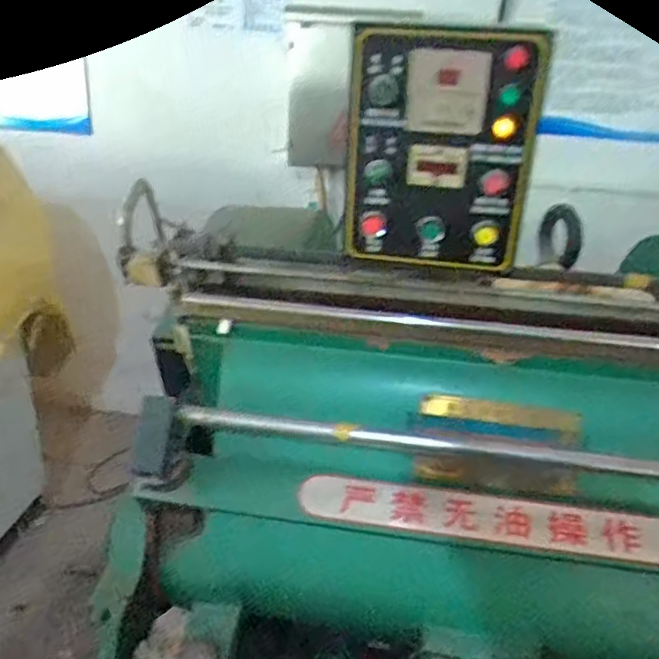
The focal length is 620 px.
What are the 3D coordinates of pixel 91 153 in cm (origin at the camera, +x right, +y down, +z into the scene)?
(-89.8, -66.4, 232.3)

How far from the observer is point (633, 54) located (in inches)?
64.88

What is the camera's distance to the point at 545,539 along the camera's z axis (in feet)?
2.598

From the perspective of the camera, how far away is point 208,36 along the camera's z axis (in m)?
2.071

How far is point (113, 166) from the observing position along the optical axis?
2.344 meters

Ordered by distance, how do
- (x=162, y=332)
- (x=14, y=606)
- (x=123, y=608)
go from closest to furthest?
1. (x=123, y=608)
2. (x=162, y=332)
3. (x=14, y=606)

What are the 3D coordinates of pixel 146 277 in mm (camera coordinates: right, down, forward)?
(-251, -72, 846)

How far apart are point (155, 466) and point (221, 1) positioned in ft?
5.712

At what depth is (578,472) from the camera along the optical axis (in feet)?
2.510

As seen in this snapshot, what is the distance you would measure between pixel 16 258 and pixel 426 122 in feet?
4.852

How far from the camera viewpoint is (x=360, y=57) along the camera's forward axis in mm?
614

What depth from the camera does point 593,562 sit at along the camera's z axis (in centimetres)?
78.8

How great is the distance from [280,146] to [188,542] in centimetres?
154.6

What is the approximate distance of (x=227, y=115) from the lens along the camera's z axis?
2.188m

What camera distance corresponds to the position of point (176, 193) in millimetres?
2370

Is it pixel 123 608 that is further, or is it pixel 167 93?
pixel 167 93

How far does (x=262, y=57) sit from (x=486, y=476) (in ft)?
5.544

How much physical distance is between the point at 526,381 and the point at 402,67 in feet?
1.620

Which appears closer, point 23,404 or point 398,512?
point 398,512

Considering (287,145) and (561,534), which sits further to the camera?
(287,145)

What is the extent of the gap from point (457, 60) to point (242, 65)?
5.484 ft

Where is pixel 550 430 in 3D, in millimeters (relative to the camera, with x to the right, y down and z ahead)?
(297, 136, 828)

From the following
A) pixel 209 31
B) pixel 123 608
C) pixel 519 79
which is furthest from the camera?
pixel 209 31
